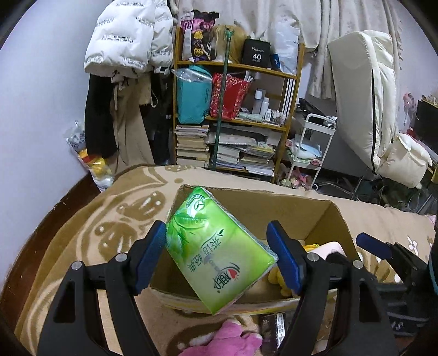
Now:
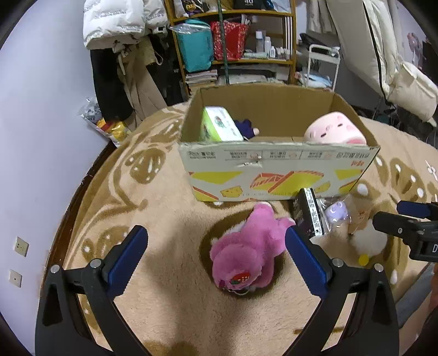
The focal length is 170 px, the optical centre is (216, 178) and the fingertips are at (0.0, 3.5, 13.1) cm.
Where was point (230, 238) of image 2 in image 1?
[197, 352]
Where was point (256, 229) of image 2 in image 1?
[222, 350]
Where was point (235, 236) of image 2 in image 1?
[202, 351]
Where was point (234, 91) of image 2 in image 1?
[224, 194]
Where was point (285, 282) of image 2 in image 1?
out of view
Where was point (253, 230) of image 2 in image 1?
[220, 351]
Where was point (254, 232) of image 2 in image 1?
[221, 352]
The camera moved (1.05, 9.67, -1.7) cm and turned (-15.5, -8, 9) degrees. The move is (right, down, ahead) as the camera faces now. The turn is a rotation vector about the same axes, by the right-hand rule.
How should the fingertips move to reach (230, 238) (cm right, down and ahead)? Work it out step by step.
In image 1: (197, 352)
Lens distortion: too large to triangulate
Depth: about 18.1 cm
Right of the camera: about 1.6 cm
Down from the camera: about 6.6 cm
Offset = (right, down, depth) - fingertips = (1.6, 6.6, 18.1) - (0.0, 3.5, 13.1) = (1.6, 3.1, 5.0) cm
Between the fingers? no
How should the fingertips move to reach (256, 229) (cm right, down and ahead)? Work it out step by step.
In image 1: (222, 350)
Lens distortion: too large to triangulate
Depth: about 17.2 cm
Right of the camera: about 4.3 cm
Down from the camera: about 5.4 cm
Offset = (right, down, depth) - fingertips = (4.3, 5.4, 17.2) - (0.0, 3.5, 13.1) = (4.3, 1.9, 4.1) cm
Between the fingers? no
